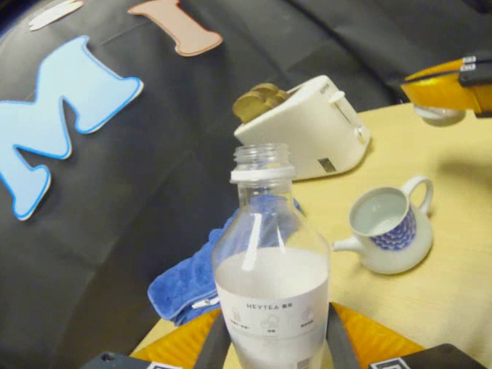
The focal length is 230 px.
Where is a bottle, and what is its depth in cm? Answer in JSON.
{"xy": [272, 250], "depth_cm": 9.6}
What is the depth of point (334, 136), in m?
0.325
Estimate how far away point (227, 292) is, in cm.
9.6
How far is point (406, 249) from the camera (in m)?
0.174
